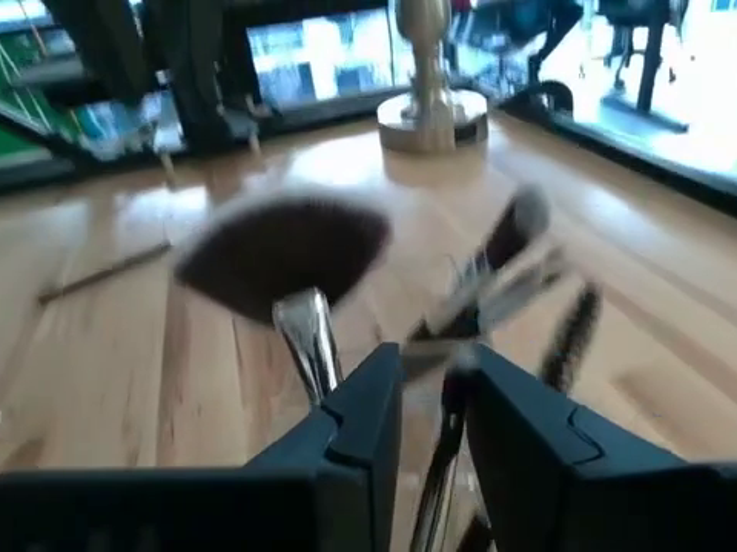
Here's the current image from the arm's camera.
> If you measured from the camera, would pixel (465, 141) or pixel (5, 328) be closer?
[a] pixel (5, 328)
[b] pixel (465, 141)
a
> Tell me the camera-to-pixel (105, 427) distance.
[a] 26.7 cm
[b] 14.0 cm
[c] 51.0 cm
a
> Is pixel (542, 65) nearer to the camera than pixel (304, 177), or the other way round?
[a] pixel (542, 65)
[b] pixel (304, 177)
b
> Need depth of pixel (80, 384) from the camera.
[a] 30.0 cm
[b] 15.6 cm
a
